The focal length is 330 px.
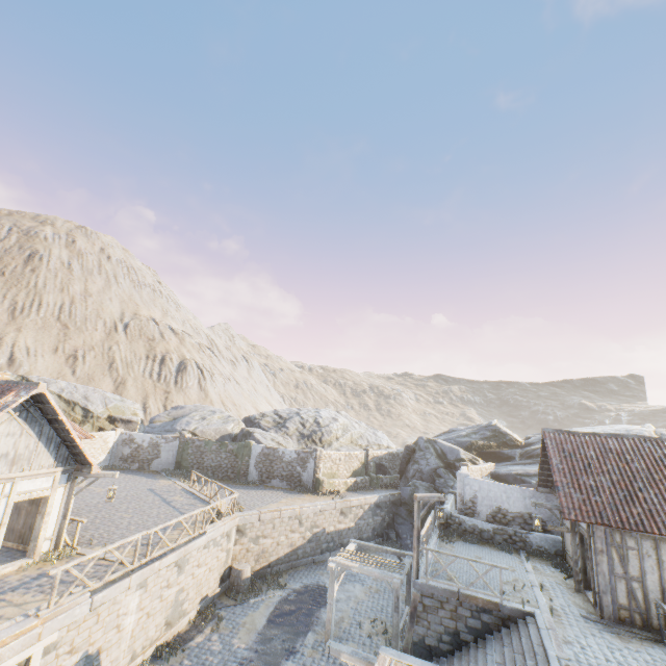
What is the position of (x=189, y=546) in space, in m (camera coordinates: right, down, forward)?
(-6.11, 9.14, 14.23)

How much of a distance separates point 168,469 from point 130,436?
4.71 metres

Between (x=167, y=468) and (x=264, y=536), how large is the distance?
46.9 ft

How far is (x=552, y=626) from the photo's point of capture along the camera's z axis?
10.3 metres

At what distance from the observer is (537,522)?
1372 cm

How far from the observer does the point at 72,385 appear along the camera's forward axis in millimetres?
31875

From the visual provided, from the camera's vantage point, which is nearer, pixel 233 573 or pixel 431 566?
pixel 431 566

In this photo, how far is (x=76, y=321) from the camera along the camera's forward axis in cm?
5778

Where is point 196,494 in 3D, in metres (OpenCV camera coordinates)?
(-9.06, 10.71, 22.05)

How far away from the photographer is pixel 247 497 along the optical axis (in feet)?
73.9

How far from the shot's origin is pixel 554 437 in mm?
14766

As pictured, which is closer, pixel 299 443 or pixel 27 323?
pixel 299 443

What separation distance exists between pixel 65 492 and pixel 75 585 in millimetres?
3536

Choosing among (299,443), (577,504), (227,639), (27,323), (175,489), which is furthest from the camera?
(27,323)

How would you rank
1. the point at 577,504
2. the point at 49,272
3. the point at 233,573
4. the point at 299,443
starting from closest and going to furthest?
the point at 577,504, the point at 233,573, the point at 299,443, the point at 49,272

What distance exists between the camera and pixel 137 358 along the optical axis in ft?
190

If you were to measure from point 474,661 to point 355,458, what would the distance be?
747 inches

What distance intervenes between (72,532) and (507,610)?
1760 centimetres

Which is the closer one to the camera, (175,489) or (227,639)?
(227,639)

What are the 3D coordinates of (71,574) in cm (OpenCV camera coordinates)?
(-867, 801, 1103)

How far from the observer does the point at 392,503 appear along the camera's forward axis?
27.1 metres

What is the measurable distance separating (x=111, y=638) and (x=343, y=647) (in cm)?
764

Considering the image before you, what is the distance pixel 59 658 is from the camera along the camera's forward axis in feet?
29.7
